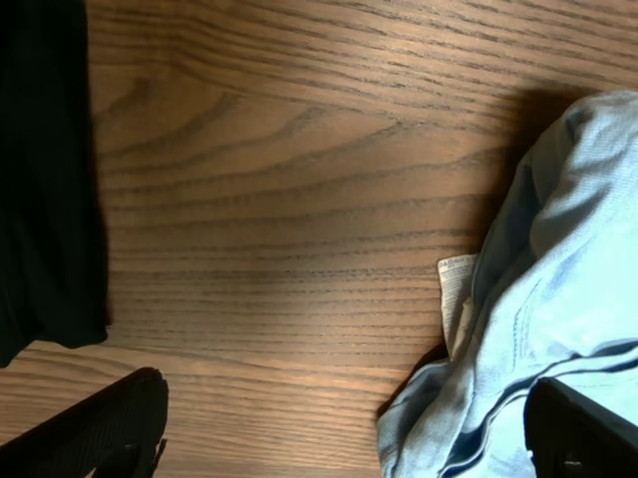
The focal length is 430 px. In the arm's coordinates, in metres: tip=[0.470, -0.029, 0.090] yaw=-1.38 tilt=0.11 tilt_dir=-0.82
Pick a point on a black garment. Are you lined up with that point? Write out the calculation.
Black garment: at (12, 227)
Where the gripper would land: (327, 233)
Offset right in the picture ≈ -0.109 m
Offset up in the picture ≈ 0.013 m
Picture right, in the arm's axes = (cos(yaw), sin(yaw)) = (cos(-1.38), sin(-1.38)) = (0.190, -0.982)
Picture up, in the arm's axes = (-sin(yaw), cos(yaw)) = (0.982, 0.190)
Move = offset right × picture right + offset up × picture up = -0.109 × (0.190, -0.982) + 0.013 × (0.982, 0.190) = (-0.008, 0.110) m
Target = tip + move = (0.470, -0.029) + (-0.008, 0.110) = (0.462, 0.081) m
Distance to move = √((-0.008)² + 0.110²) = 0.110 m
Lined up (within 0.02 m)? 0.110 ≥ 0.02, so no
